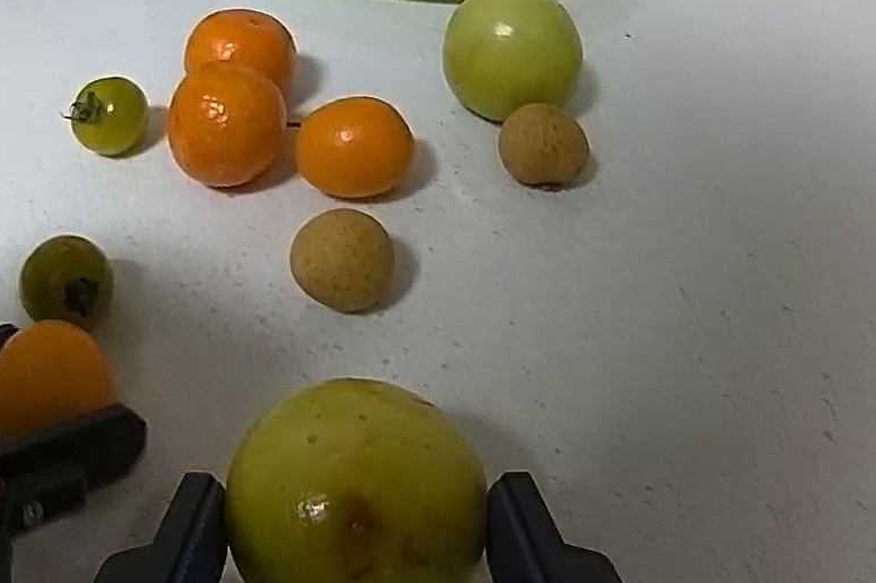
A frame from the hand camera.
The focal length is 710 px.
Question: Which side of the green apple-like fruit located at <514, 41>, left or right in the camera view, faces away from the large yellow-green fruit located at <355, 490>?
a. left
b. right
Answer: b

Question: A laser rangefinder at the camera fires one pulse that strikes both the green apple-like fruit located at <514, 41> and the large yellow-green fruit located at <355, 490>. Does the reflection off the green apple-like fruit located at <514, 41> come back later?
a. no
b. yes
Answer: b

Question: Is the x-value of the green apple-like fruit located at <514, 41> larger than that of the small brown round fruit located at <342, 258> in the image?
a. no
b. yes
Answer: b

